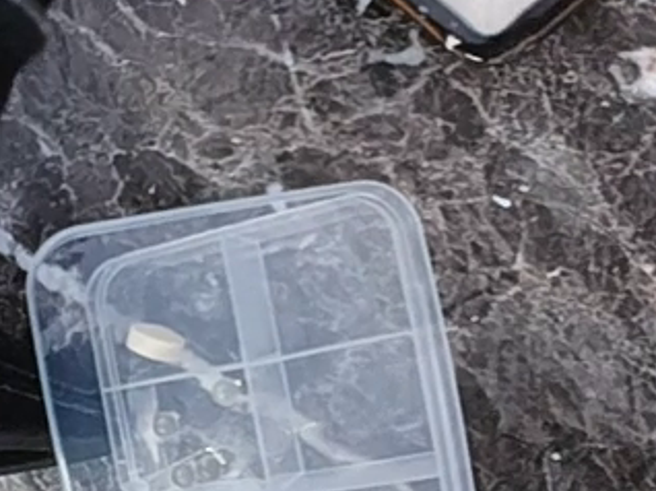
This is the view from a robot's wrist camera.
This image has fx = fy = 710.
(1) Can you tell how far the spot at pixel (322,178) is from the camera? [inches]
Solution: 5.7in.
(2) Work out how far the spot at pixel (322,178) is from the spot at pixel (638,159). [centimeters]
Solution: 6.4cm.
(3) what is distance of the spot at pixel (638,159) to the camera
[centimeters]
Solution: 12.9cm.
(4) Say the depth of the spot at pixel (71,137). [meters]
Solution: 0.162m.
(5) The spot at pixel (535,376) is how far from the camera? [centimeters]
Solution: 13.2cm.
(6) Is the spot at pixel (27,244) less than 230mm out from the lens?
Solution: Yep.
